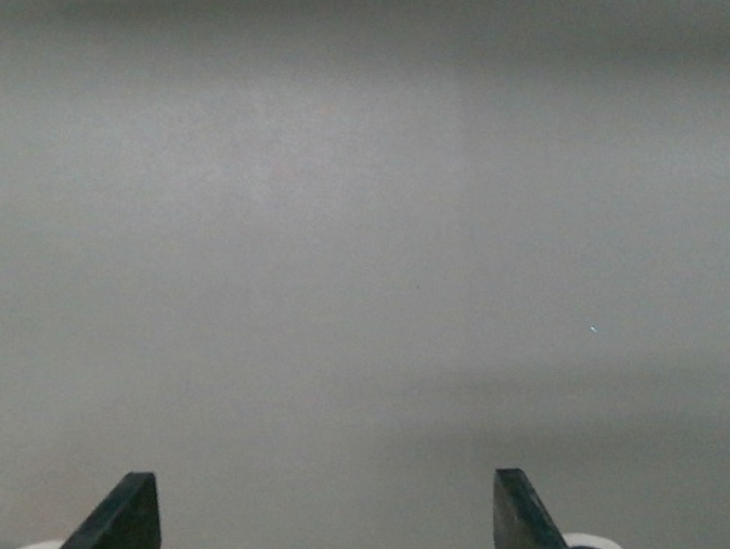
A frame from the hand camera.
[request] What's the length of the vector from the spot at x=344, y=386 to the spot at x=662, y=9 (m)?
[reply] Approximately 0.505 metres
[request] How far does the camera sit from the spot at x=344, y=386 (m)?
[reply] Approximately 0.622 metres
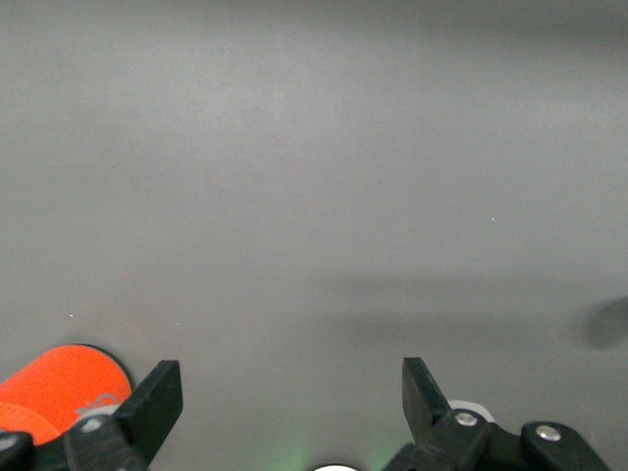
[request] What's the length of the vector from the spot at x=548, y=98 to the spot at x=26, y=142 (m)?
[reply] Approximately 0.806 metres
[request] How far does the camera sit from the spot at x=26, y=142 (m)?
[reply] Approximately 0.591 metres
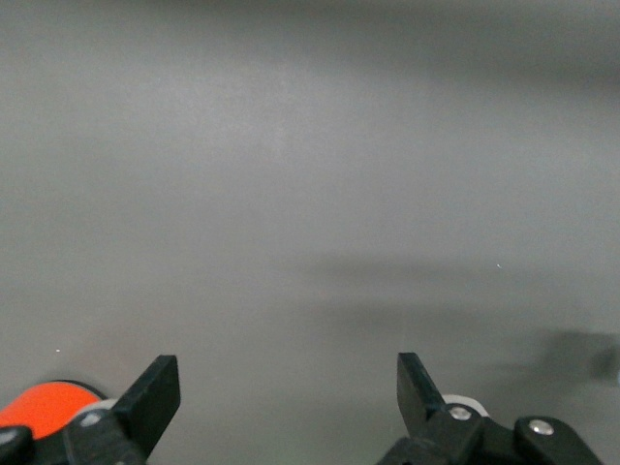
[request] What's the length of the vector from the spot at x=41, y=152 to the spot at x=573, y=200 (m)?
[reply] Approximately 0.798 metres
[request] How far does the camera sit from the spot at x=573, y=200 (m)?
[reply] Approximately 0.557 metres
